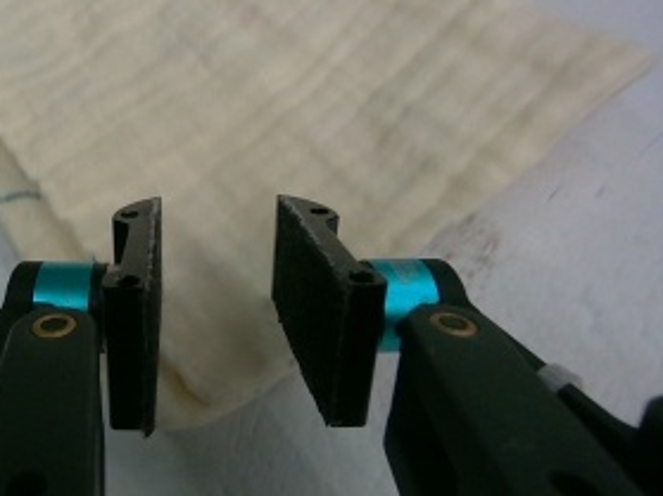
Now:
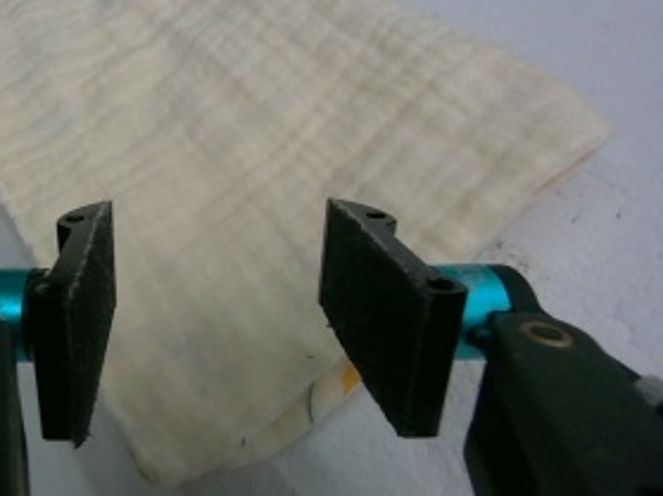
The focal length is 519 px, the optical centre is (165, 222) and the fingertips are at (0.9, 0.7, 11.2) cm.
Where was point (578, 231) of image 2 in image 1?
[555, 208]
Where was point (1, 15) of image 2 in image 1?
out of view
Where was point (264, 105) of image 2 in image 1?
[286, 30]
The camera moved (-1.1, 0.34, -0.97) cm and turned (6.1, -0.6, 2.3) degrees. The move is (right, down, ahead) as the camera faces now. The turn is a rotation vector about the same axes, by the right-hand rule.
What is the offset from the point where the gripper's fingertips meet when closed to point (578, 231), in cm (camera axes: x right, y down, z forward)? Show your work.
Match in image 1: (555, 208)
Lens distortion: small, but there's too little parallax to triangulate reliably
Depth by eye ≈ 12.9 cm
Right of the camera = (x - centre x) × depth / focal length = (578 - 165) × 12.9 / 519 = 10.3 cm
Down from the camera = (y - centre y) × depth / focal length = (231 - 222) × 12.9 / 519 = 0.2 cm
From the fingertips = (right, down, depth) - fingertips = (10.3, 0.2, 12.9) - (0.9, 0.7, 11.2) = (9.4, -0.5, 1.7) cm
Would the fingertips close on that exact spot? no
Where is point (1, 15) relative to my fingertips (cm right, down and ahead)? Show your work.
Match in image 1: out of view, so can't triangulate
Depth by eye ≈ 22.8 cm
Right of the camera = (x - centre x) × depth / focal length = (1 - 165) × 22.8 / 519 = -7.2 cm
Down from the camera = (y - centre y) × depth / focal length = (15 - 222) × 22.8 / 519 = -9.1 cm
From the fingertips = (right, down, depth) - fingertips = (-7.2, -9.1, 22.8) - (0.9, 0.7, 11.2) = (-8.1, -9.8, 11.6) cm
Would the fingertips close on that exact spot? no
